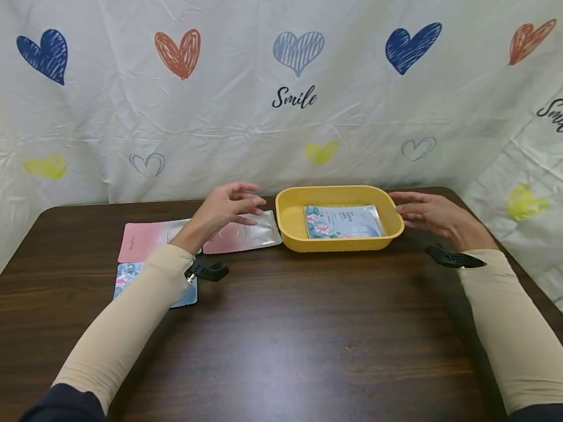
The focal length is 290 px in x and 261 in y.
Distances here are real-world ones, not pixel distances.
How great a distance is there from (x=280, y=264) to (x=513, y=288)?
0.356 metres

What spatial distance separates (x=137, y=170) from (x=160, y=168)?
4.8cm

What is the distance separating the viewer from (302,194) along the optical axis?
2.265ft

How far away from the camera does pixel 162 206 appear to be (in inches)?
27.60

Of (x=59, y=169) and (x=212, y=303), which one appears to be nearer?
(x=212, y=303)

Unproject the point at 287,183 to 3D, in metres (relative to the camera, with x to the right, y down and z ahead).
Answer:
(0.015, -0.077, 0.731)

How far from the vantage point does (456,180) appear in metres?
0.810

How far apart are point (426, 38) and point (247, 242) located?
0.508 m

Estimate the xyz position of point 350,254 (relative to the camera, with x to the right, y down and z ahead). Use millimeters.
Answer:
(141, 100, 604)

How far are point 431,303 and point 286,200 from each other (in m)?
0.363

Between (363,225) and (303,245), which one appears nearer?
(303,245)

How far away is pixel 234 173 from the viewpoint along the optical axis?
25.83 inches

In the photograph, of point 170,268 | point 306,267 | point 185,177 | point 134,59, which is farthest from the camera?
point 185,177

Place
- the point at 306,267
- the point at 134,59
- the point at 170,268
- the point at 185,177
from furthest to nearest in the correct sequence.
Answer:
the point at 185,177 → the point at 306,267 → the point at 134,59 → the point at 170,268

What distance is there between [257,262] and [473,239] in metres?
0.370

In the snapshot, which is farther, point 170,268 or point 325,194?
point 325,194

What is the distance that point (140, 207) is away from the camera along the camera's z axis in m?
0.682

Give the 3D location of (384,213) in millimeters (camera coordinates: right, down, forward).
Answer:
(223, 6, 644)

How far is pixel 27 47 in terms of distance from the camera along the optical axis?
0.415 metres

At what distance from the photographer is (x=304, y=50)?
0.471 meters

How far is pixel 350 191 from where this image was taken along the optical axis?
0.684 meters

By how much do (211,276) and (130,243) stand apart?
258mm

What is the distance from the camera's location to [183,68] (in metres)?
0.462
